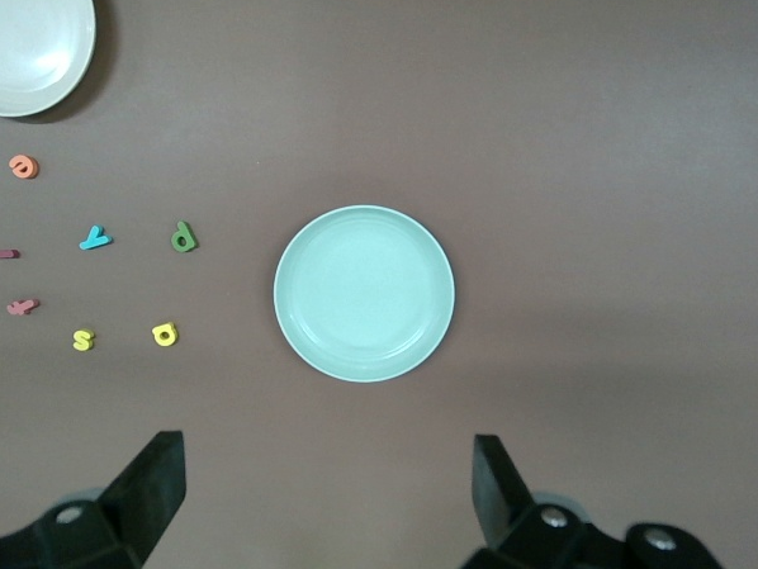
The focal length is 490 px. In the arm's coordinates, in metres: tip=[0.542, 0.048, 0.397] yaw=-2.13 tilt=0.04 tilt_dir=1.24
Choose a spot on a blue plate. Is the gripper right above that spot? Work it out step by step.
Blue plate: at (364, 293)
Spot straight below the gripper: (368, 275)
Gap right in the picture ≈ -0.004 m
Gap up in the picture ≈ -0.020 m
Picture right, in the arm's axes = (cos(yaw), sin(yaw)) = (cos(-2.13), sin(-2.13)) = (-0.531, -0.848)
Picture up, in the arm's axes = (-sin(yaw), cos(yaw)) = (0.848, -0.531)
Move = gap right × picture right + gap up × picture up = -0.004 × (-0.531, -0.848) + (-0.020) × (0.848, -0.531) = (-0.015, 0.014) m
New position = tip + move = (0.542, 0.048) + (-0.015, 0.014) = (0.527, 0.062) m
Length of the move = √((-0.015)² + 0.014²) = 0.021 m
Lined up (within 0.02 m)? 0.021 ≥ 0.02, so no
